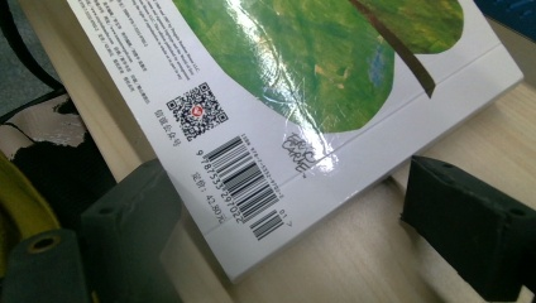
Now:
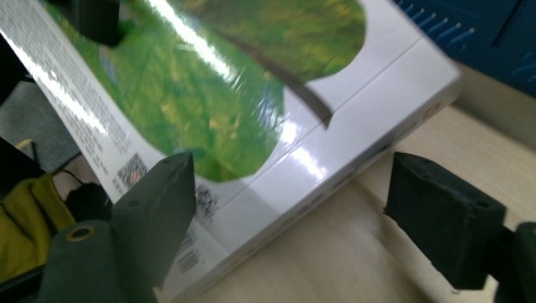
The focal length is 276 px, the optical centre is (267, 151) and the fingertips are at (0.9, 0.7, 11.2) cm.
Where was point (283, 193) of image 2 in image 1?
[386, 155]
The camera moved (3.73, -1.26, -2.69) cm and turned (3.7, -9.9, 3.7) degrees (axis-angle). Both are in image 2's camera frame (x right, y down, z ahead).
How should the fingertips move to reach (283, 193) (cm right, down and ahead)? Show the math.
Match in image 1: (386, 155)
Lens distortion: small
With the camera's turn undone = (386, 155) rotated by (-3.7, 9.9, -3.7) degrees = (449, 164)
Parallax in x = 449 - 283 = 166 px
Pixels from centre = 449 - 267 = 182 px
Depth = (focal length * move right - pixels from centre * move ahead) / parallax = (276 * 3.73 - 182 * (-2.69)) / 166 = (1029.48 - (-489.58)) / 166 = 1519.06 / 166 = 9.2 cm
Right of the camera = (x - centre x) * depth / focal length = (283 - 267) * 9.2 / 276 = 0.5 cm
Down from the camera = (y - centre y) * depth / focal length = (193 - 151) * 9.2 / 276 = 1.4 cm
From the fingertips = (right, down, depth) - fingertips = (0.5, 1.4, 9.2) - (0.9, 0.7, 11.2) = (-0.4, 0.7, -2.0) cm
Between the fingers? yes
